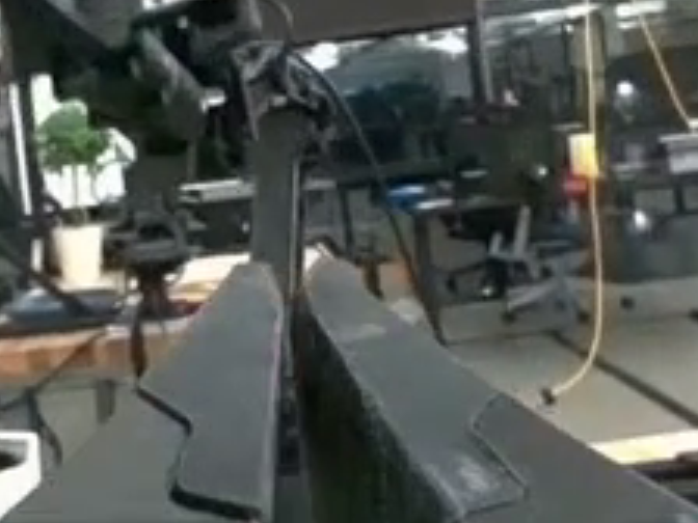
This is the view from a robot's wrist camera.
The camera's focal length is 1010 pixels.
Query: Does the camera see point x=627, y=381 from a shorter distance than point x=356, y=484?
Result: no
Query: Roughly how far is point x=188, y=38 from point x=640, y=126 in the actual scene?
Result: Just about 16.1 ft.
Query: Any idea how far point x=356, y=484 is from point x=627, y=381?
Result: It's about 14.3 ft.
Query: Estimate the distance that separates point x=668, y=390 and point x=481, y=38.
Result: Roughly 6.7 ft in a straight line.
Query: Pick the nearer of point x=668, y=390 and point x=434, y=390.
Result: Point x=434, y=390 sits closer.
Query: Please identify which of point x=188, y=38 and point x=640, y=126 is nearest the camera.
Result: Point x=188, y=38 is closer to the camera.
Query: Has point x=481, y=38 got more than 26 ft of space between it and the camera?
Result: no
